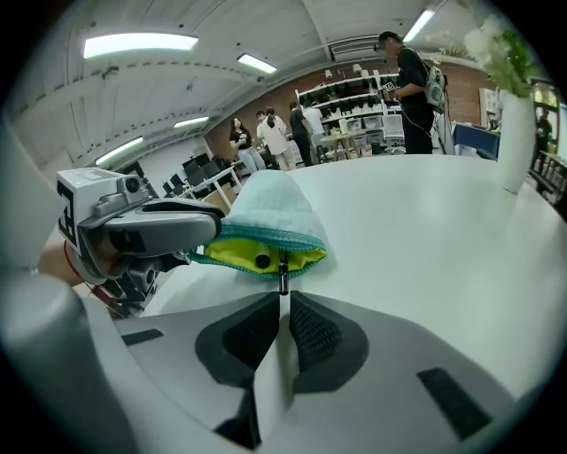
Give me the range from the camera to point x=362, y=172. (in centimeters) Digits only. 27.2
Please determine how far apart point x=184, y=205 and point x=394, y=275 are. (in centimeters) Digits only. 22.1
Find the distance between the pen and the camera. (in centimeters) Digits only. 13.2
